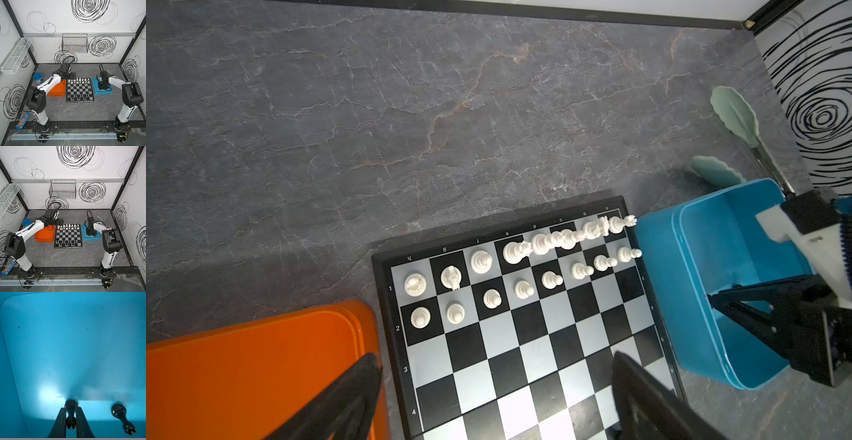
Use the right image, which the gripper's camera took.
Would moving the gripper 3 centimeters in its pointing direction leave it still before the orange tray located at (x=241, y=361)?
yes
